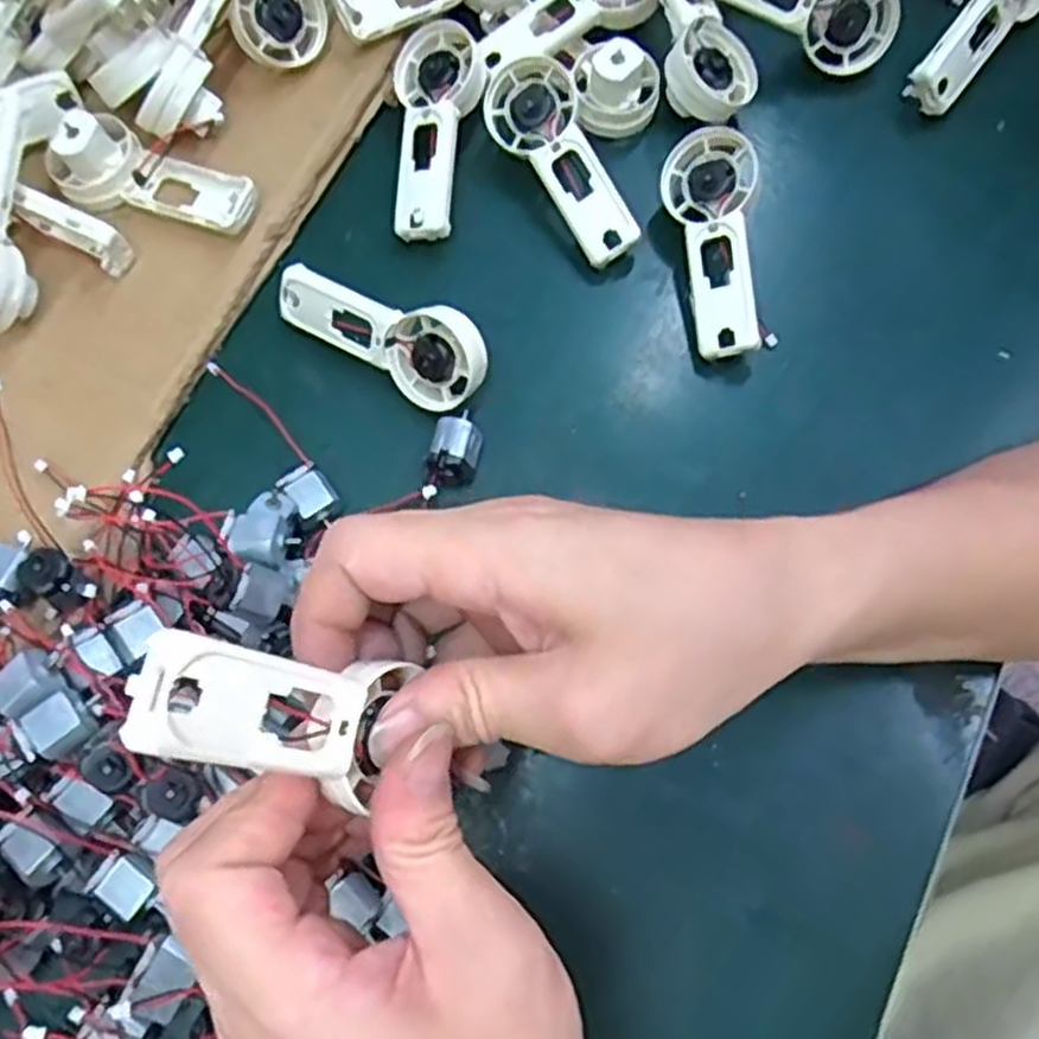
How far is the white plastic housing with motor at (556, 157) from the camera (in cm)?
37.7
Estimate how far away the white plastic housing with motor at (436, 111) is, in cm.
38.1
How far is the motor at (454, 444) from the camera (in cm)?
35.0
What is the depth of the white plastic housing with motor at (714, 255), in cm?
36.7
